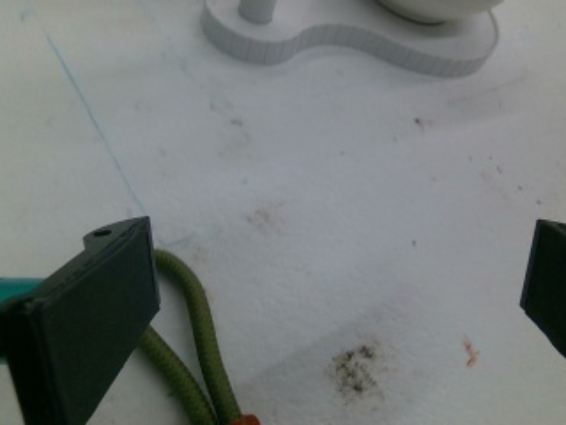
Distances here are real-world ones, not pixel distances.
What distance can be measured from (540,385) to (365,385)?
84mm

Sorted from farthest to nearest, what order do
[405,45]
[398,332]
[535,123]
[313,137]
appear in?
[535,123] > [405,45] > [313,137] > [398,332]

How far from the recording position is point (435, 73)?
26.4 cm

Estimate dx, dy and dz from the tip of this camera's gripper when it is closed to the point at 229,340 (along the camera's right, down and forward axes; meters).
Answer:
(-0.035, 0.039, 0.026)

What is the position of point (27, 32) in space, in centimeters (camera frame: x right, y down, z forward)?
(-12.2, -8.6, 18.7)

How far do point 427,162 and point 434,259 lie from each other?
6.3 cm

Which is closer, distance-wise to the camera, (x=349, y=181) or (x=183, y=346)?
(x=183, y=346)

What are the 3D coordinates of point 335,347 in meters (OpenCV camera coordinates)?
(0.020, 0.052, 0.146)

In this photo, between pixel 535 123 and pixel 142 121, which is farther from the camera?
pixel 535 123

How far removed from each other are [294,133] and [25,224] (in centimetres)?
12.3

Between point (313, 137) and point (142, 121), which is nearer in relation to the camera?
point (142, 121)

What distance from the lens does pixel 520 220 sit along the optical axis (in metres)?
0.213

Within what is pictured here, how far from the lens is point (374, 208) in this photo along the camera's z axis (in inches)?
7.40

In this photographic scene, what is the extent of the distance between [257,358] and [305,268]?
0.137 ft

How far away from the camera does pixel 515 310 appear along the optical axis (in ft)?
0.585

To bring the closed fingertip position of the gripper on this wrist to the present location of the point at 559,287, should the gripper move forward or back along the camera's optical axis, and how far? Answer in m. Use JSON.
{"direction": "back", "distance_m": 0.041}

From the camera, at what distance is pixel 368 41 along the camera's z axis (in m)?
0.251

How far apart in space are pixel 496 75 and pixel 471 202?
0.146 metres

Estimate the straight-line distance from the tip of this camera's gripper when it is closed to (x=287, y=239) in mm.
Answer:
55

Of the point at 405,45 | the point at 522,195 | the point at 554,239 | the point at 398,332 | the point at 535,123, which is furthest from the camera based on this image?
the point at 535,123

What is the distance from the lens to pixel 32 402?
54mm

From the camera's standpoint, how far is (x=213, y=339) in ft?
0.439

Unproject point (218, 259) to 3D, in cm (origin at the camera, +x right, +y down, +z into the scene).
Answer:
(-2.5, 1.8, 15.3)

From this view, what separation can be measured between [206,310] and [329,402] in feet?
0.180

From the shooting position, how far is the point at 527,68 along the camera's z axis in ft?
1.028

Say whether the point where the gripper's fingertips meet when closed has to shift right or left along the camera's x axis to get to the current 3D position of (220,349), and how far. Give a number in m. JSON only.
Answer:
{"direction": "left", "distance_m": 0.037}

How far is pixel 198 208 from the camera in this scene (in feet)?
0.533
